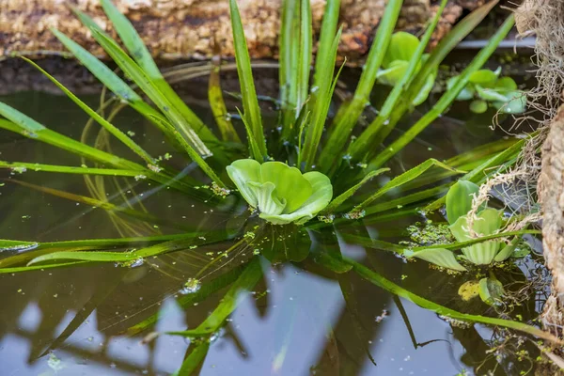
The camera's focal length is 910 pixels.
(1) Tell me how wide the water lettuce plant located at (469, 231) is. Reply in plain English.
Solution: The breadth of the water lettuce plant located at (469, 231) is about 77 mm.
(2) Next: overall length of the floating water lettuce rosette located at (281, 190). Reply in plain English.
Solution: Lengthwise, the floating water lettuce rosette located at (281, 190) comes in at around 95 mm.
